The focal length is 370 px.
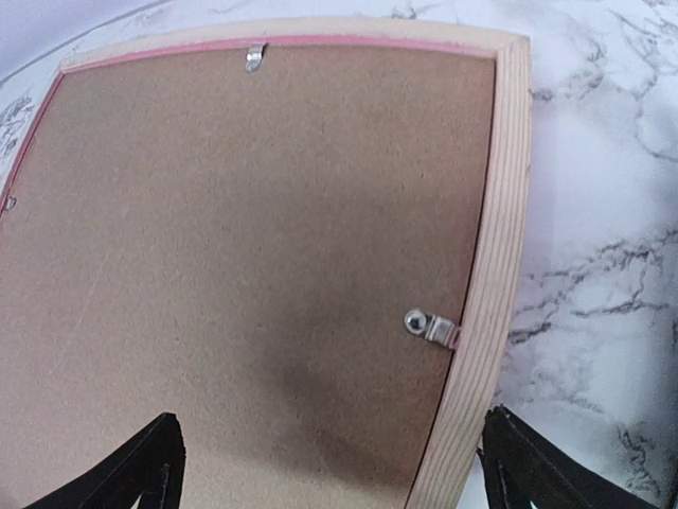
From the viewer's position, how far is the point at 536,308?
0.383 feet

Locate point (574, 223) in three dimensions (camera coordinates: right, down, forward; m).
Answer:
(0.095, -0.011, 0.120)

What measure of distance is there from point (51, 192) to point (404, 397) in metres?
0.227

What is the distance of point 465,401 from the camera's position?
4.01 inches

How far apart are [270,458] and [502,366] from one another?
88 millimetres

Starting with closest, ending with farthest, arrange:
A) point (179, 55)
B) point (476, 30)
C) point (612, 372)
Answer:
1. point (612, 372)
2. point (476, 30)
3. point (179, 55)

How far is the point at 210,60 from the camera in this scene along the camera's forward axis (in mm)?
171

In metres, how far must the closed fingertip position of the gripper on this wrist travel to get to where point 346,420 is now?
0.018

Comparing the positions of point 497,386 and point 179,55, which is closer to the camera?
point 497,386

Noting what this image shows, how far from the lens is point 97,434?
132 millimetres

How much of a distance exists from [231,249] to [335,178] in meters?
0.048

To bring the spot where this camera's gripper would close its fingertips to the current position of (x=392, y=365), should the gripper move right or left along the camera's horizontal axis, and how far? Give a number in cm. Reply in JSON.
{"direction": "right", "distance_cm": 1.9}

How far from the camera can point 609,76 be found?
0.129m

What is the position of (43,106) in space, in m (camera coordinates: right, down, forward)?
(-0.228, -0.115, 0.212)

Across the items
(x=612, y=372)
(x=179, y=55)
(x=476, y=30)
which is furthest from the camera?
(x=179, y=55)

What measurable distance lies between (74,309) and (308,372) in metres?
0.127

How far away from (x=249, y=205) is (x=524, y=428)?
0.397 ft

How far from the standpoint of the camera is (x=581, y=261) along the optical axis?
0.116 m

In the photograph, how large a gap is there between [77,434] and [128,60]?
22.5 cm

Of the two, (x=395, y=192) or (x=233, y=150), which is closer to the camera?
(x=395, y=192)

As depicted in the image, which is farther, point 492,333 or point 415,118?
point 415,118

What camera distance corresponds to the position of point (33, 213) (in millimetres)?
182

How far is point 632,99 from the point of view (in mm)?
124

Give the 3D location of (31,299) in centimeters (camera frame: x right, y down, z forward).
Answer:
(-17.6, 2.8, 16.4)

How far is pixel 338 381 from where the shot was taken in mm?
115

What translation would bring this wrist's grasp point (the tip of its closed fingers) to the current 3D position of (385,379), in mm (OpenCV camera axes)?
(16, -11, 18)

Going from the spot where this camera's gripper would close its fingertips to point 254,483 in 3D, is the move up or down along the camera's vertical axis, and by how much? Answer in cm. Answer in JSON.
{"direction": "down", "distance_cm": 3.1}
